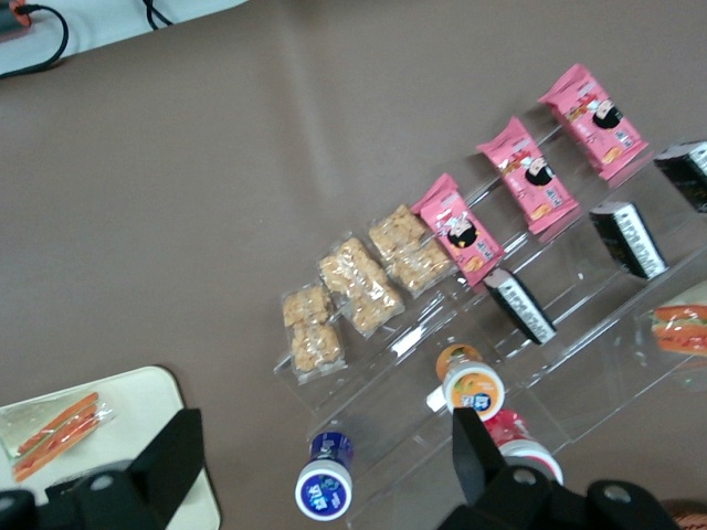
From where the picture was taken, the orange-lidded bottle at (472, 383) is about 39.5 cm away.
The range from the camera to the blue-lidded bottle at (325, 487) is 41.5 cm.
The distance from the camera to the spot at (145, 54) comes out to 55.8 cm.
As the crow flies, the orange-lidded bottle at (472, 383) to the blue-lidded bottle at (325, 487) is 17.6 cm.
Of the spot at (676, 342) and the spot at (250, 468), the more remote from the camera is the spot at (250, 468).
